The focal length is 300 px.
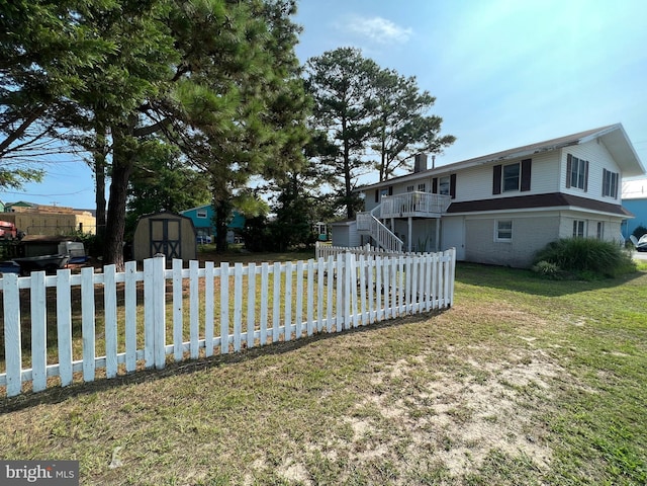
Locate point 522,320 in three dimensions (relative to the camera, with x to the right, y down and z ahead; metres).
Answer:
(3.44, 1.34, 5.12)

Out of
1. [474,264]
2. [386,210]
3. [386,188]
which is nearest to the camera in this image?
[474,264]

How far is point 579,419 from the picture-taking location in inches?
92.4

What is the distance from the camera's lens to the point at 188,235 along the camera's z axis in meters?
15.6

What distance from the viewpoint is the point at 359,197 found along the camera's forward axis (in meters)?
26.2

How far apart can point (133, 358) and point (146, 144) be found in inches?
196

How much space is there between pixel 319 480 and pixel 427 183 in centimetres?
1854

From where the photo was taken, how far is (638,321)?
16.7 ft

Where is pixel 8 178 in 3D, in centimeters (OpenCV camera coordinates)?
(-927, -189, 870)

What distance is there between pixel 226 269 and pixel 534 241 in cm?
1428

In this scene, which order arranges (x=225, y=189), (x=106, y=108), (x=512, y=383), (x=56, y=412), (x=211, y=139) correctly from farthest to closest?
(x=225, y=189) → (x=211, y=139) → (x=106, y=108) → (x=512, y=383) → (x=56, y=412)

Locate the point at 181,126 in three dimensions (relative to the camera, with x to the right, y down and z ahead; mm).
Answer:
(-2995, -2462, 6230)

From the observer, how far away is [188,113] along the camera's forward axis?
4.72 meters

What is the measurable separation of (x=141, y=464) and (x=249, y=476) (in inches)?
27.4

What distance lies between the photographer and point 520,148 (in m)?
14.9

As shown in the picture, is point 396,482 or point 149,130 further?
point 149,130

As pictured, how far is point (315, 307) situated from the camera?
19.5ft

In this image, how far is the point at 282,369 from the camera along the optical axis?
3.14 meters

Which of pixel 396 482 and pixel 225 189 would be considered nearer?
pixel 396 482

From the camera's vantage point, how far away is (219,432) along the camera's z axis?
6.97ft

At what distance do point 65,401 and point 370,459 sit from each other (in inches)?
99.4

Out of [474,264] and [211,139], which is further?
[474,264]

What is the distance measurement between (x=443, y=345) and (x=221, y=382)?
8.99ft
